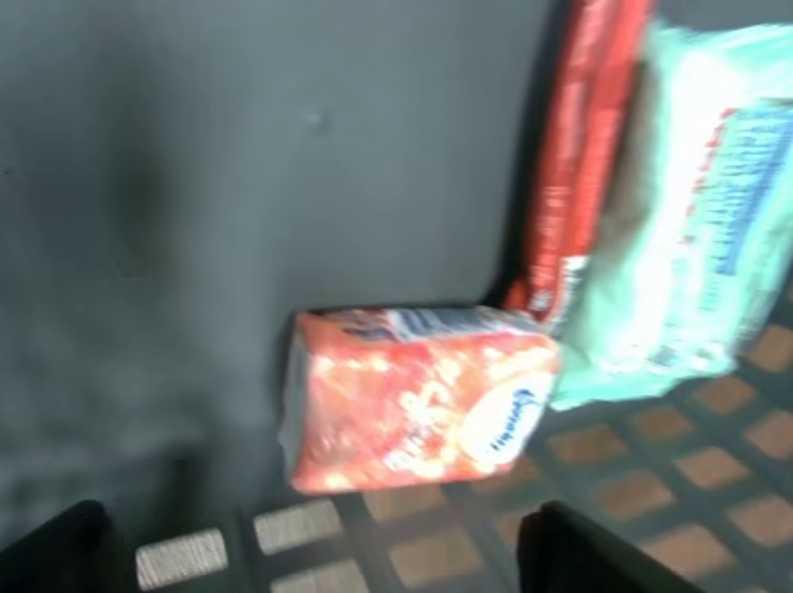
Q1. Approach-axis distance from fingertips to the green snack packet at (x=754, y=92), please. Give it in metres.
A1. Around 0.09m

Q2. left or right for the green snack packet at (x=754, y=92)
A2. Right

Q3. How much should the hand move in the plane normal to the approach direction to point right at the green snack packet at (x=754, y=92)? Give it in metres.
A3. Right: 0.11m; up: 0.06m

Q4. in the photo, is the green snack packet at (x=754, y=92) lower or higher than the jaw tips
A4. Higher

